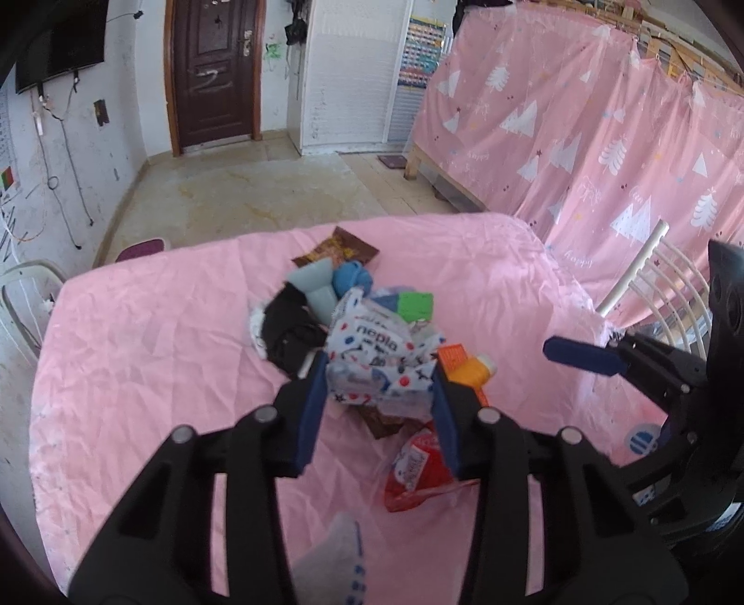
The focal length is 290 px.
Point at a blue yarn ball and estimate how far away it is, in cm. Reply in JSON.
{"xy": [349, 276], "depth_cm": 19.5}
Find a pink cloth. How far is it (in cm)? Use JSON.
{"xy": [145, 349], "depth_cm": 15.7}
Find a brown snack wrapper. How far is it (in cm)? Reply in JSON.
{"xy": [342, 246], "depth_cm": 24.4}
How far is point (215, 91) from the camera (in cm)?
178.3
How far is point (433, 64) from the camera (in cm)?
190.9
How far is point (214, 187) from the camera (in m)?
1.679
